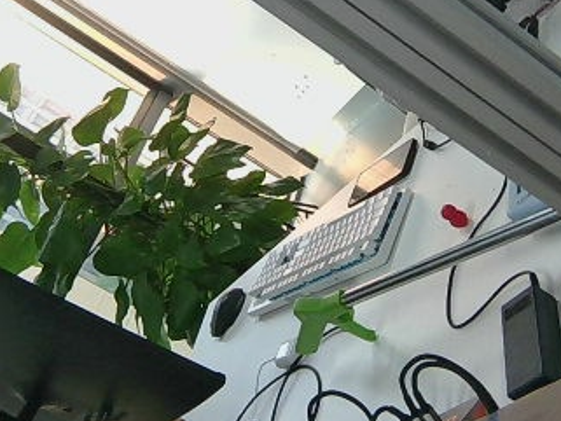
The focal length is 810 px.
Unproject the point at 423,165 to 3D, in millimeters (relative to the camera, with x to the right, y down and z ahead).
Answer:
(212, -67, 1196)

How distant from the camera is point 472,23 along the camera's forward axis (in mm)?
368

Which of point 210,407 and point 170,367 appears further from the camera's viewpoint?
point 210,407

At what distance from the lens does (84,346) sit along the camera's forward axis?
101.4cm

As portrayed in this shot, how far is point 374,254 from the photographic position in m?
1.13

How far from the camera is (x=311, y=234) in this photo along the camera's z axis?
4.528ft

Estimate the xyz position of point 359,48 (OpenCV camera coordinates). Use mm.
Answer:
(38, -79, 391)

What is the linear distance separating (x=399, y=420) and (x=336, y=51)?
51.5 cm

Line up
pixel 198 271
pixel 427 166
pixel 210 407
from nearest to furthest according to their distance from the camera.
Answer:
pixel 427 166 < pixel 210 407 < pixel 198 271

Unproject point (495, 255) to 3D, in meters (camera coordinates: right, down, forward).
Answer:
(0.237, 0.050, 0.896)

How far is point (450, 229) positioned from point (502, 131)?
24.48 inches

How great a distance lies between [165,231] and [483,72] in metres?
2.71

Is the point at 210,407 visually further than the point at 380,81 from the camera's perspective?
Yes

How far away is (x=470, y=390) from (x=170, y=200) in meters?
2.40

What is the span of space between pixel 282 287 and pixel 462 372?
0.66m

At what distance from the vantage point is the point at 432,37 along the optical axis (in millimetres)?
377

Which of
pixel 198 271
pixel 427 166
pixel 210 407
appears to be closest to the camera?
pixel 427 166

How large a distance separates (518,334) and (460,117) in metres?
0.39

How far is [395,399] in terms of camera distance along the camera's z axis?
92.2 centimetres

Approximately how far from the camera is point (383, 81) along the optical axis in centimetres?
40.0

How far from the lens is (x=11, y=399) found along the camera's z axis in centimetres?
117.6

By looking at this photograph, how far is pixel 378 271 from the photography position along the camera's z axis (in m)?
1.14
